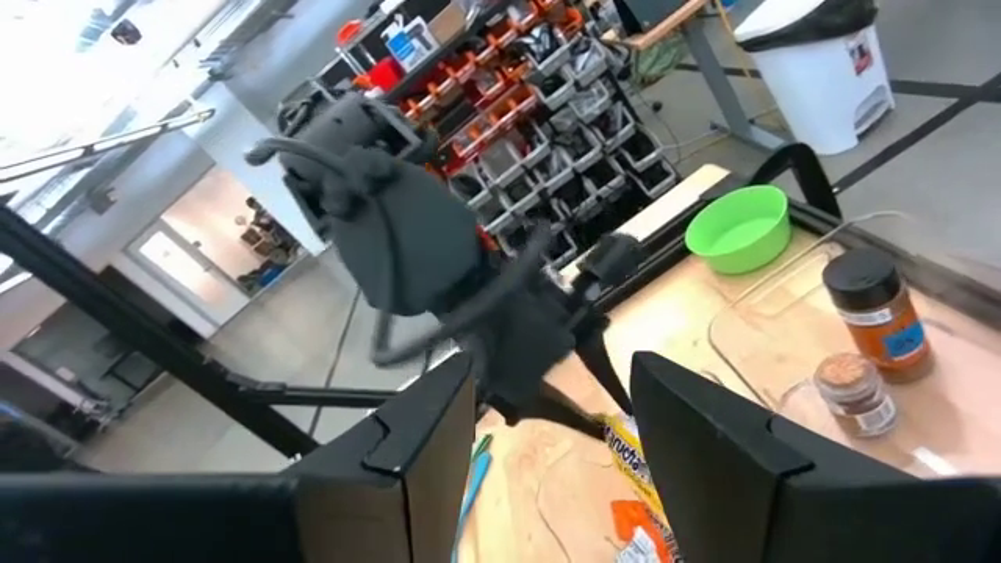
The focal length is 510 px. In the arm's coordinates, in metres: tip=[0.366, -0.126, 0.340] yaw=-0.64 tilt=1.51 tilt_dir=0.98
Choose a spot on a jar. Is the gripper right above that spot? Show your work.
Jar: at (864, 282)
Spot straight below the gripper: below the picture
Gap right in the picture ~ 0.147 m
Gap up in the picture ~ 0.231 m
Picture right, in the arm's axes = (cos(yaw), sin(yaw)) = (cos(-0.64), sin(-0.64)) = (0.802, -0.597)
Picture up, in the arm's axes = (-sin(yaw), cos(yaw)) = (0.597, 0.802)
Move = gap right * picture right + gap up * picture up = 0.147 * (0.802, -0.597) + 0.231 * (0.597, 0.802) = (0.256, 0.098) m
Target = tip + move = (0.366, -0.126) + (0.256, 0.098) = (0.622, -0.028) m
Length of the move = sqrt(0.256**2 + 0.098**2) = 0.274 m
Lined up (within 0.02 m)? 0.274 >= 0.02, so no
